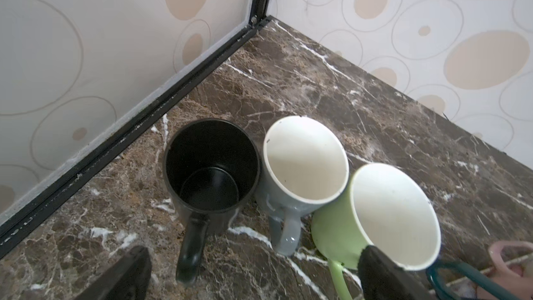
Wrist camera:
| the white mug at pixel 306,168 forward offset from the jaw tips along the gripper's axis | 13.8 centimeters |
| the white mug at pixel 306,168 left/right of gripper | Right |
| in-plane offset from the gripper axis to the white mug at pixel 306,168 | Right: 6.1 centimeters; down: 4.8 centimeters |
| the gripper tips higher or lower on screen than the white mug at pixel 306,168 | Lower |
